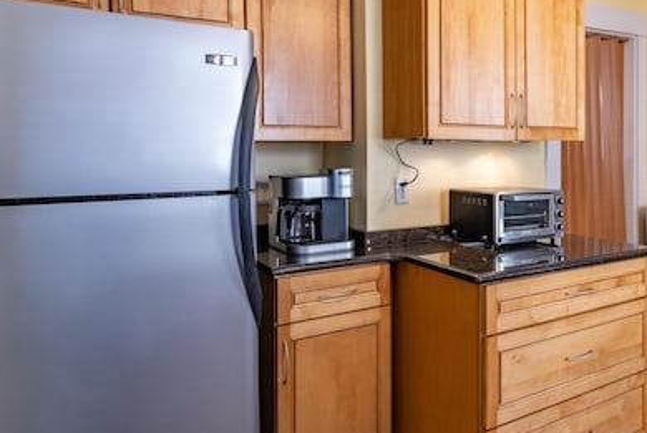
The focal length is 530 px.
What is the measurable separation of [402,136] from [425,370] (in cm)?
95

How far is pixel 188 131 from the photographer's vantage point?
57.0 inches

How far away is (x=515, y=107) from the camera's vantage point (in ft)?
7.52

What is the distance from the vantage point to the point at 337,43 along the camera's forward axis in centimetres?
231

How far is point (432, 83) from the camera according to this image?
2072 mm

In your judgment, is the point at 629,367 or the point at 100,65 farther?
the point at 629,367

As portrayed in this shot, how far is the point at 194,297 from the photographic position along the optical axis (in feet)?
4.87

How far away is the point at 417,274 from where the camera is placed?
2002 mm

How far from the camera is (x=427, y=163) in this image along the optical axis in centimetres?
246

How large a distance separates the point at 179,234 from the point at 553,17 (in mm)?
1972

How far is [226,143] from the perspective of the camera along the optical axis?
1501mm

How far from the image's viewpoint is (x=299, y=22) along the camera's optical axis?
87.8 inches

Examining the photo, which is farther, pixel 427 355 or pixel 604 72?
pixel 604 72

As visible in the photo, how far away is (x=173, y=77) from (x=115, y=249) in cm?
46

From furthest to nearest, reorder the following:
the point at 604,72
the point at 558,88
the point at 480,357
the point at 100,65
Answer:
the point at 604,72, the point at 558,88, the point at 480,357, the point at 100,65

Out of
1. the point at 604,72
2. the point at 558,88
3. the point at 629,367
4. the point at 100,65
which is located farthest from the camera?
the point at 604,72

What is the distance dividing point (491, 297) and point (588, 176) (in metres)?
1.79

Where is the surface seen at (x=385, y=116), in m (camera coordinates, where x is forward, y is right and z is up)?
(2.31, 0.28, 0.45)

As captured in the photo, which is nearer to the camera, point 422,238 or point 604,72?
point 422,238

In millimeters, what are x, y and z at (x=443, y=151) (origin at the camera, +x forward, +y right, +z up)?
(2492, 590, 317)

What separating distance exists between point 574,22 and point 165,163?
6.79 ft

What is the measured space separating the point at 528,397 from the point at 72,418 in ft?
4.52

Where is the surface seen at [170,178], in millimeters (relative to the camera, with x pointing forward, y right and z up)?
(1437, -397, 104)
